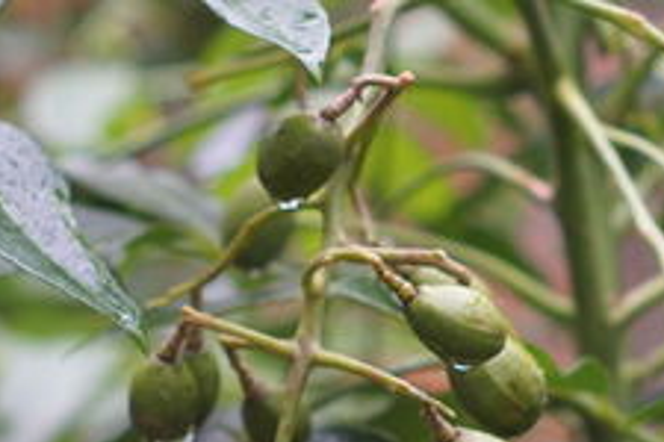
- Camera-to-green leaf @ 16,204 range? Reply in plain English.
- Maybe 698mm.
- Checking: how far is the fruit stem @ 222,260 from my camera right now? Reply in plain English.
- I'd say 744mm.
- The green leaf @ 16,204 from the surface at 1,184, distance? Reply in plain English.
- Somewhere around 13mm.
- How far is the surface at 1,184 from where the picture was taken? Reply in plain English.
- About 708mm from the camera.
